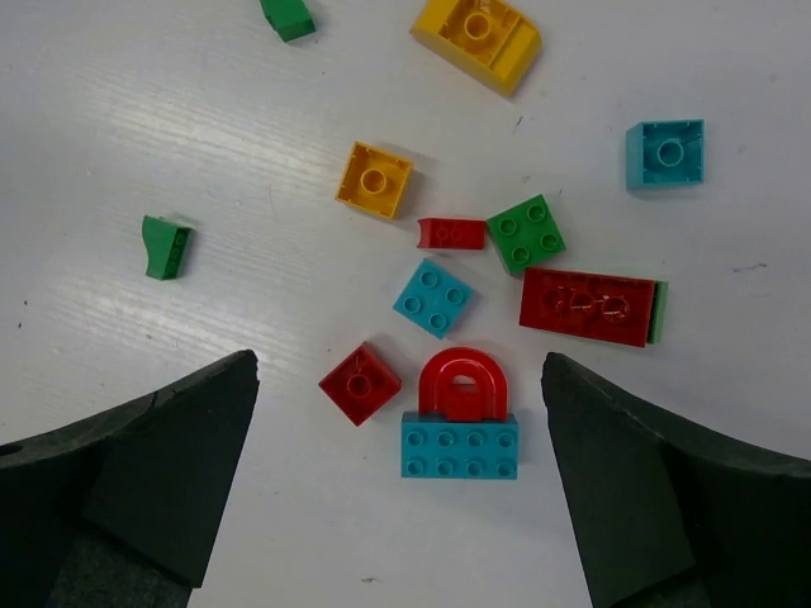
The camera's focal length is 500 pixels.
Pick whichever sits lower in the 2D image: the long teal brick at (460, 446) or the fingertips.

The long teal brick at (460, 446).

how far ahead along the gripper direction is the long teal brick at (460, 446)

1.2 inches.

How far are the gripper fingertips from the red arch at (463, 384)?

5.3 inches.

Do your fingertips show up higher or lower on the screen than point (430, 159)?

Lower.

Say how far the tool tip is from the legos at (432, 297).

4.5 inches.

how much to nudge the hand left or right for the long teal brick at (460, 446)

1.2 inches right.

